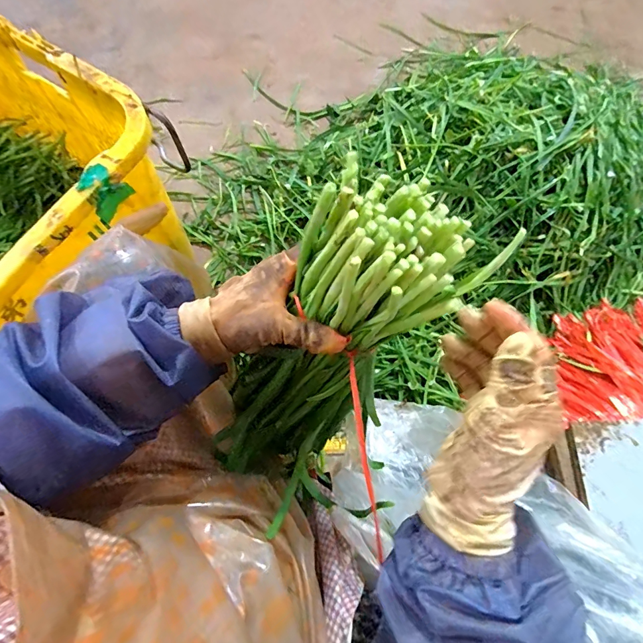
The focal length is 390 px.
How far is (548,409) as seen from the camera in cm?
23.9

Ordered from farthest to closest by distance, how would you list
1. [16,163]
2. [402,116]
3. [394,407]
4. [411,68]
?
[411,68]
[402,116]
[16,163]
[394,407]

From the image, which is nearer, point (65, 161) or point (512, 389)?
point (512, 389)

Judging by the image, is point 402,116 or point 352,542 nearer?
point 352,542

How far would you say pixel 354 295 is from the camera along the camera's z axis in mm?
251

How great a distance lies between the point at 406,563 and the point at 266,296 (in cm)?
20.4

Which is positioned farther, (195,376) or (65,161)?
(65,161)

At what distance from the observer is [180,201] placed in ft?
2.738

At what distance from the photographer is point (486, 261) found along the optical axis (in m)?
0.693

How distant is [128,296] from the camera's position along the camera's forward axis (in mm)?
292

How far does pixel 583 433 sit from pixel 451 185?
0.485m

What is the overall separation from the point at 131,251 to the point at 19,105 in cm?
47.9

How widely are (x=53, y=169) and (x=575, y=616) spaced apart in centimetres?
88.6

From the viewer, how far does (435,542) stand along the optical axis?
0.792ft

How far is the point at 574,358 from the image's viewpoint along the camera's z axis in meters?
0.529

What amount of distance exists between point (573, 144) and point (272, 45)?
0.738 meters

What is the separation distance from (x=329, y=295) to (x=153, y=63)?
38.86 inches

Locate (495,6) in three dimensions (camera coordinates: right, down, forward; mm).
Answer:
(523, -947, 1177)

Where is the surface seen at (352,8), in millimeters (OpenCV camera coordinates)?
(84, -853, 1067)

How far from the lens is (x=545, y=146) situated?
0.666 metres

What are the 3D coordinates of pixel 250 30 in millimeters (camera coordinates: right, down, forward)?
(-178, -724, 976)

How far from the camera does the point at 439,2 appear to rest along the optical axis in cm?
116.2

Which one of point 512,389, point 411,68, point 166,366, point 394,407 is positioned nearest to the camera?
point 512,389
